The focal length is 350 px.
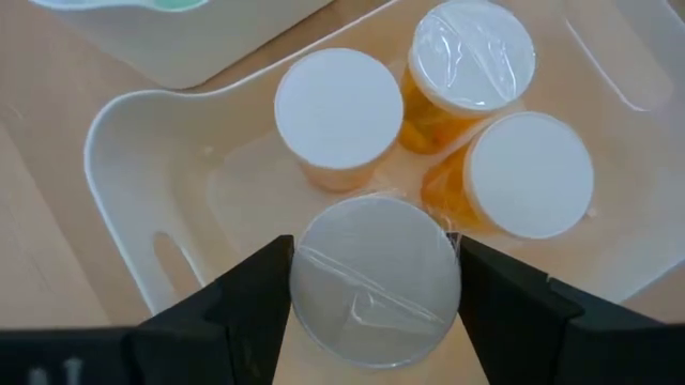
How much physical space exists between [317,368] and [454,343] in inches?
2.77

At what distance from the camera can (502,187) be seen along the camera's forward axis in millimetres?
119

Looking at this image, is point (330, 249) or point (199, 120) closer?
point (330, 249)

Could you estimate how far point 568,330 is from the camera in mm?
58

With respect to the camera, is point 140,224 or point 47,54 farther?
point 47,54

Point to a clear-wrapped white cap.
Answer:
(374, 280)

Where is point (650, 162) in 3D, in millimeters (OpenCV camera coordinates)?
(175, -16, 194)

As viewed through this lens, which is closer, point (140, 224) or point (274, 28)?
point (140, 224)

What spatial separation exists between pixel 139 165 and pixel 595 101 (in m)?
0.23

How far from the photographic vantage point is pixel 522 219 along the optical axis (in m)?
0.12

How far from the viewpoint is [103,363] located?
3.5 centimetres

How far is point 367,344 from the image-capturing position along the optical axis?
8.4cm

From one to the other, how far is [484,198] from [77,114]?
0.21m

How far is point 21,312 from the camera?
0.555 ft

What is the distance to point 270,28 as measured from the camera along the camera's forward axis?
18.3 cm

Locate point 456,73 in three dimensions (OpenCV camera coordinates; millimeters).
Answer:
(41, -42, 123)

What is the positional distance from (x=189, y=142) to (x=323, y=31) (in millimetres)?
100

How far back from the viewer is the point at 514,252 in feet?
0.60
